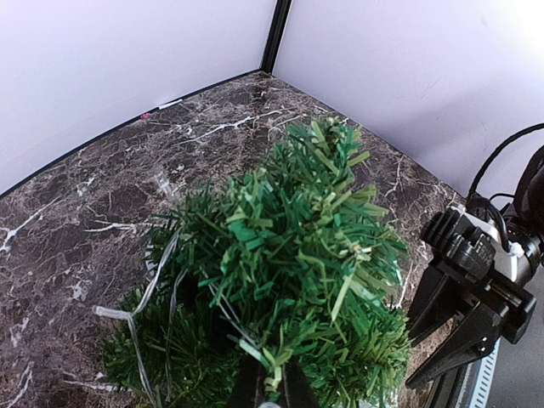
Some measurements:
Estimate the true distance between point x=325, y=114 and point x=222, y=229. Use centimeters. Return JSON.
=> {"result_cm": 66.5}
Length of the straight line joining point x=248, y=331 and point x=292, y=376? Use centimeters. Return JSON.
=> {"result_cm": 2.3}
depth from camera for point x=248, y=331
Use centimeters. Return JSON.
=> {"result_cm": 8.9}
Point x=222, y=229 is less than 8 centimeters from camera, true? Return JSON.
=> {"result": false}
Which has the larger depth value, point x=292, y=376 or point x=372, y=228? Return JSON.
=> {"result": "point x=372, y=228"}
